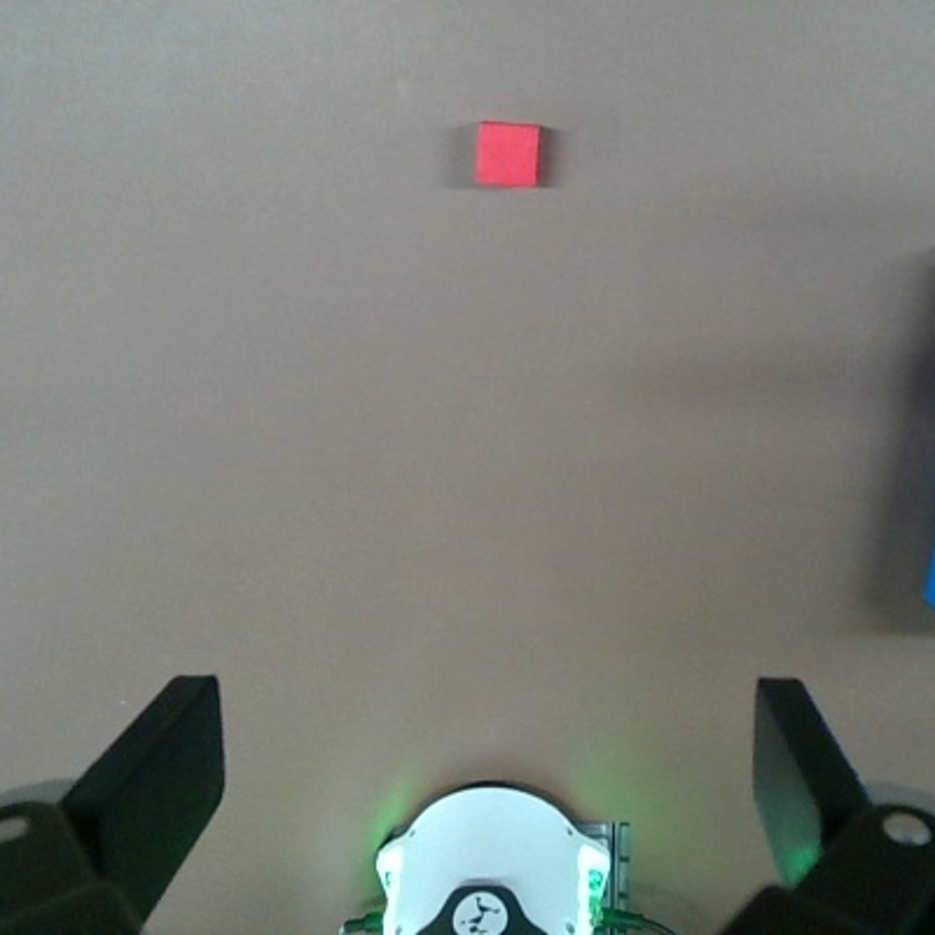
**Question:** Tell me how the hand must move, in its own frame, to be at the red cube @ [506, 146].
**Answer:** 14mm to the left, 176mm up and 383mm forward.

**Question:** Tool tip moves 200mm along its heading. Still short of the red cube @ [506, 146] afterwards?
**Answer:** Yes.

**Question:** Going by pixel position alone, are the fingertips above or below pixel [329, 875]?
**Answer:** Above.

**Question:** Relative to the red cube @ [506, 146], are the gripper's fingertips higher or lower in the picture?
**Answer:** Lower.

